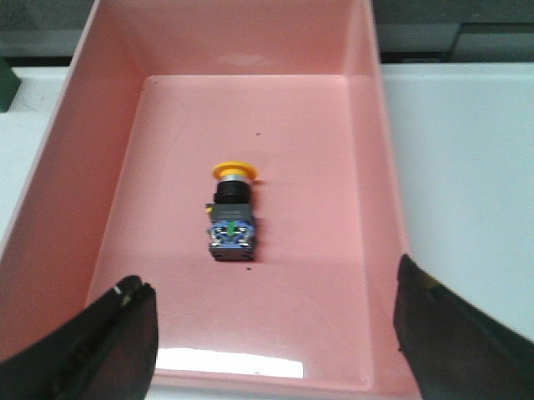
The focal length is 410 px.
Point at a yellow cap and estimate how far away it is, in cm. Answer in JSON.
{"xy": [242, 168], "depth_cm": 34.7}
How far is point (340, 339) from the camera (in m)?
0.300
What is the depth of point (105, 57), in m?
0.362
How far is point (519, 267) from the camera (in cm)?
32.6
